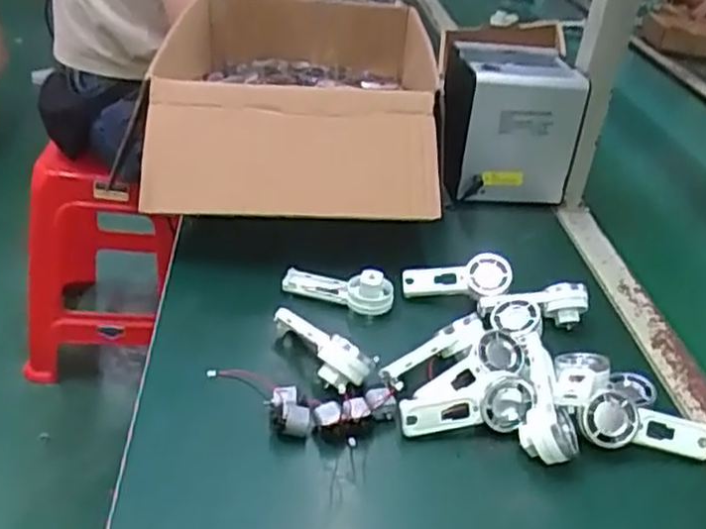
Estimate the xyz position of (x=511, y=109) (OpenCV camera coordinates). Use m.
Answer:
(0.165, -0.162, 0.778)

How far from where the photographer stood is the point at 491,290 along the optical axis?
652mm

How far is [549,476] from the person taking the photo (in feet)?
1.63

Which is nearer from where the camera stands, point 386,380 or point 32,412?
point 386,380

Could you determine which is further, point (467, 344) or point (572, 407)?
point (467, 344)

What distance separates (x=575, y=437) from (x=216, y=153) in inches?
18.64

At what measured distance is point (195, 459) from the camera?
0.48 m

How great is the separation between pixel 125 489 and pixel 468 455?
0.22m

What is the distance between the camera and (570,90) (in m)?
0.78

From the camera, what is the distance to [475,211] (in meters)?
0.83

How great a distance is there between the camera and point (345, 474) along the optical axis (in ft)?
1.61

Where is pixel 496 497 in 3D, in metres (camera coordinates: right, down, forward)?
(0.092, 0.149, 0.476)

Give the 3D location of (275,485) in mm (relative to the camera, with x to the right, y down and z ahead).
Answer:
(-49, 140, 478)

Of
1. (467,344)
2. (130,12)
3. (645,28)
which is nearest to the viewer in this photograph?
(467,344)

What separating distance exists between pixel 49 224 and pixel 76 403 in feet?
1.18

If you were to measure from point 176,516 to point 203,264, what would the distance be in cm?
27.3

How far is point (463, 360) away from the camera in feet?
1.80

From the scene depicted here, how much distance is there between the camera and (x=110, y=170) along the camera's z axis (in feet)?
4.41

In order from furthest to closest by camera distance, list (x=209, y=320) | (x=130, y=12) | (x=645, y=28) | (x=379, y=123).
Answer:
(x=645, y=28) → (x=130, y=12) → (x=379, y=123) → (x=209, y=320)

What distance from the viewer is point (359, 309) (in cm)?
63.3

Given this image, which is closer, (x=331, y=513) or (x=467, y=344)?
(x=331, y=513)

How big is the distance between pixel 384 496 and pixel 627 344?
0.29 m

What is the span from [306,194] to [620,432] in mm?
456
